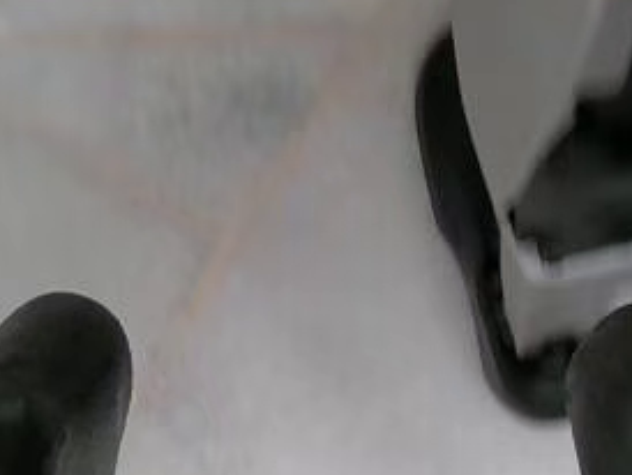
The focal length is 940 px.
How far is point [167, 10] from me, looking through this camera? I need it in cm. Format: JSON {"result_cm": 47.9}
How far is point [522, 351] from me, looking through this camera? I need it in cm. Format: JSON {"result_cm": 45.4}
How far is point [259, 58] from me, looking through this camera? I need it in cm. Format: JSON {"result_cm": 48.0}
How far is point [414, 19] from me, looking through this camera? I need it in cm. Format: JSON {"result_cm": 47.2}
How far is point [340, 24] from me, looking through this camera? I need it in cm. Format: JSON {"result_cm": 47.5}
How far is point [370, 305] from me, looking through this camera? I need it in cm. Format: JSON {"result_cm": 49.7}
